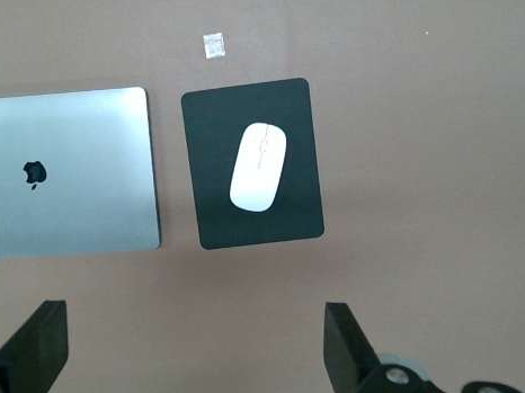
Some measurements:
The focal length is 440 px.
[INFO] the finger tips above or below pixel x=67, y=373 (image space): above
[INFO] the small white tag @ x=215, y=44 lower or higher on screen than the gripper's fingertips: higher
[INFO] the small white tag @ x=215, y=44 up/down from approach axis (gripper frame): up: 0.16 metres
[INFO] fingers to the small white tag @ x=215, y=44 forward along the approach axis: 0.41 metres
